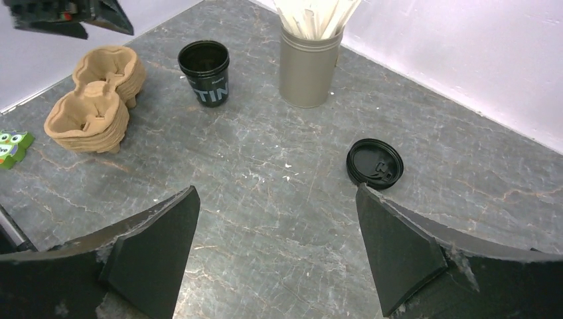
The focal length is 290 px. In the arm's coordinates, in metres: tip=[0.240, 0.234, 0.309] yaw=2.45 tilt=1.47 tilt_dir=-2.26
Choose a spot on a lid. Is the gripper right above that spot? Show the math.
Lid: at (374, 162)
Where the gripper would land: (273, 290)
Error right in the image: about 0.168 m
Error up in the image: about 0.199 m
Image right, in the arm's axes = (cos(yaw), sin(yaw)) = (cos(2.45), sin(2.45)) = (-0.770, 0.638)
Image up, in the arm's axes = (-sin(yaw), cos(yaw)) = (-0.638, -0.770)
Move = error right * image right + error up * image up = 0.168 * (-0.770, 0.638) + 0.199 * (-0.638, -0.770) = (-0.256, -0.046) m
Target = tip + move = (0.240, 0.234) + (-0.256, -0.046) = (-0.016, 0.188) m
Distance to move = sqrt((-0.256)^2 + (-0.046)^2) = 0.260 m
Lined up (within 0.02 m)? 0.260 >= 0.02, so no
